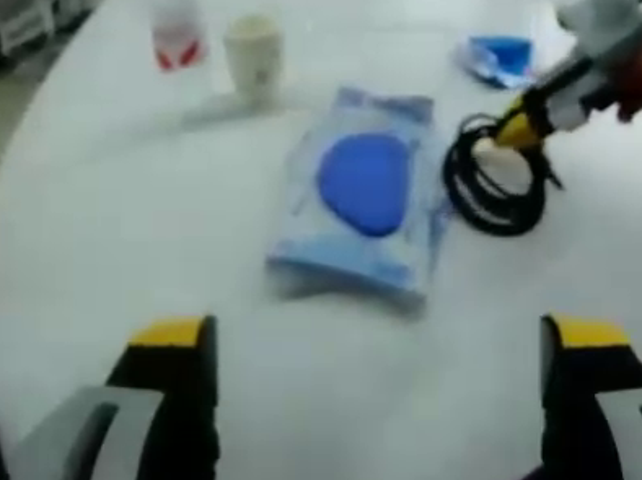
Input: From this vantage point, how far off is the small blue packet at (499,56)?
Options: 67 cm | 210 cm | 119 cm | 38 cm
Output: 38 cm
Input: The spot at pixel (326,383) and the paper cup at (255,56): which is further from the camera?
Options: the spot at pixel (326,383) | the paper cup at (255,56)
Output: the paper cup at (255,56)
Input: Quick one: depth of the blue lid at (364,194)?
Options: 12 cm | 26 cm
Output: 26 cm
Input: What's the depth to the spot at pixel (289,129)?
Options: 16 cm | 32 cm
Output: 32 cm
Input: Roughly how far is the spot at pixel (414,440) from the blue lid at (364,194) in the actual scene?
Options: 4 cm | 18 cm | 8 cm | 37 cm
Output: 18 cm
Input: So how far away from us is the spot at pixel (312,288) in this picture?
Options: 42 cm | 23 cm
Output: 23 cm
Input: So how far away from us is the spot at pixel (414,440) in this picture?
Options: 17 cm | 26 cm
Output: 17 cm
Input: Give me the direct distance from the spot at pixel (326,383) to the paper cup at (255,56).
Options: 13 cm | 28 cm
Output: 28 cm
